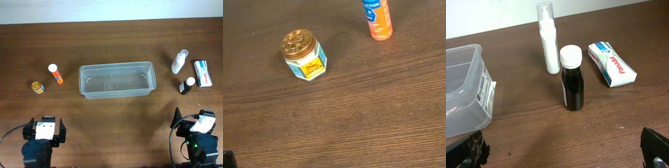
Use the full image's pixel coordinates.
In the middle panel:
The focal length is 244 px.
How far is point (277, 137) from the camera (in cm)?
25.7
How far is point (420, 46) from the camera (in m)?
0.284
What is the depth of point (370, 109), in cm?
24.9
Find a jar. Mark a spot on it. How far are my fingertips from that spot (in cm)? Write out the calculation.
Where the fingertips would meet: pixel (355, 163), depth ≈ 9.5 cm
Jar: pixel (303, 54), depth ≈ 26.3 cm
Ahead = object depth - fingertip depth = 26.3 - 9.5 = 16.8 cm
Right of the fingertips ≈ -5.8 cm
Down from the fingertips ≈ -5.8 cm
Distance = sqrt(ahead^2 + right^2 + down^2) = sqrt(16.8^2 + (-5.8)^2 + (-5.8)^2) = 18.7 cm
